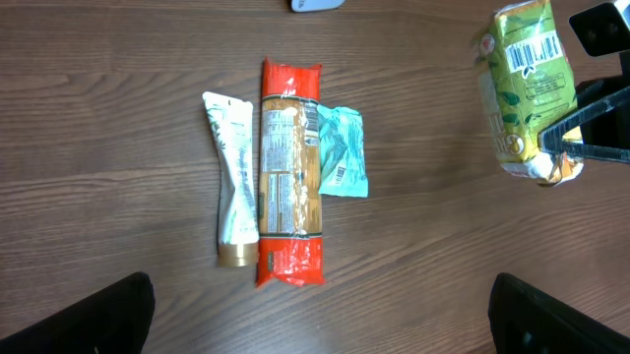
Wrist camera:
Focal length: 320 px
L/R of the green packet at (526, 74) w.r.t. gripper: right
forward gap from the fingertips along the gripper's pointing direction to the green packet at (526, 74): 19 centimeters
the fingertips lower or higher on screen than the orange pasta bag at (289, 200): lower
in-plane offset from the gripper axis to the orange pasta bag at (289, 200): left: 3 centimeters / down: 13 centimeters
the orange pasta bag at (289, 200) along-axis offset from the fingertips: 28 centimeters
